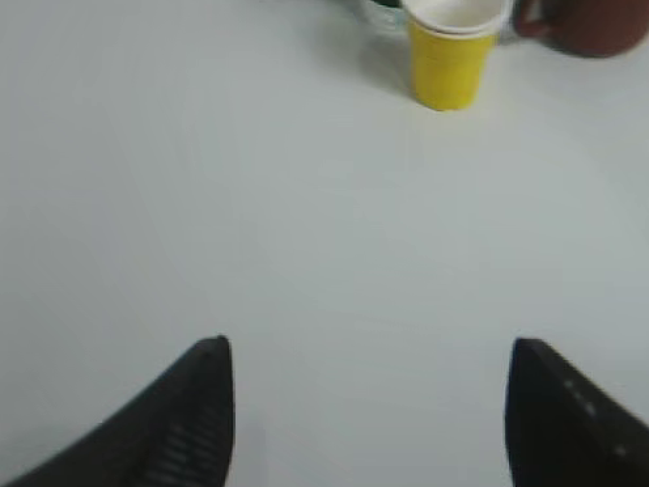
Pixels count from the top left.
camera to the point at (204, 72) distance pls
Answer: around 0.492 metres
Is it the point at (172, 389) or the point at (178, 330) that's closer to the camera?
Answer: the point at (172, 389)
Checking: how far is the point at (204, 72) from the point at (518, 96)?
Answer: around 0.238 metres
Estimate how far from the lens the point at (518, 96) is.
Answer: around 0.470 metres
Range to the point at (610, 372)?
Answer: around 0.349 metres
Find the depth of the point at (395, 97).
Answer: around 0.472 metres
Measure the straight-line distance from the point at (178, 330) to the point at (395, 97).
Answer: around 0.230 metres
